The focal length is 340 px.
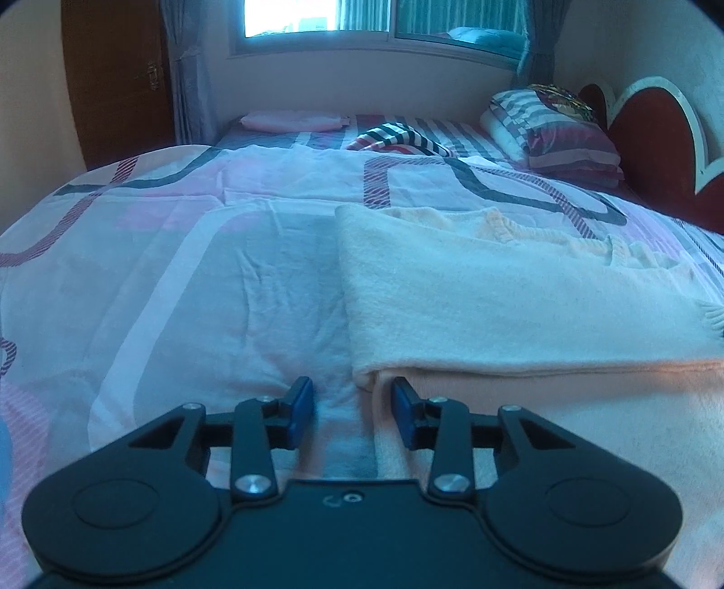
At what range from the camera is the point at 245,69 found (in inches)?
55.09

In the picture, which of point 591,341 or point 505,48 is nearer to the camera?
point 591,341

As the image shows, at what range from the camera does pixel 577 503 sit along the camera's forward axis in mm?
47

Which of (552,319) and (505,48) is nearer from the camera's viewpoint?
(552,319)

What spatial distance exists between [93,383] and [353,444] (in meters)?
0.149

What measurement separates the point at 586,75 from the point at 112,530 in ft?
7.528

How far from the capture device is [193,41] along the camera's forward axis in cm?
117.6

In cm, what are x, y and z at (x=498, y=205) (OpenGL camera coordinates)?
(15.0, 10.7, -31.7)

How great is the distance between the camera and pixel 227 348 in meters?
0.174

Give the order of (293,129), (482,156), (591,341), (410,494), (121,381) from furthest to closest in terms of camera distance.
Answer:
(293,129) > (482,156) > (591,341) > (121,381) > (410,494)

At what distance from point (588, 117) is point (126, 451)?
66.61 inches

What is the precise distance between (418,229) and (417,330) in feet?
0.373

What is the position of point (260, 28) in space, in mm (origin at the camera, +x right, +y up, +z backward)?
(-537, 1604, -1381)

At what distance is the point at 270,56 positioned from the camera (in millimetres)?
1366

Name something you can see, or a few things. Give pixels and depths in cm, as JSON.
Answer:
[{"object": "cream sweater", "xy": [521, 298], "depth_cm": 20.2}, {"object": "wide bed", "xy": [181, 281], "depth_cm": 21.1}]

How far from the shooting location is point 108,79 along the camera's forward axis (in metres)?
1.262

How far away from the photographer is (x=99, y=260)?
0.222 metres

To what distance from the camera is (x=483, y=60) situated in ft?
4.560
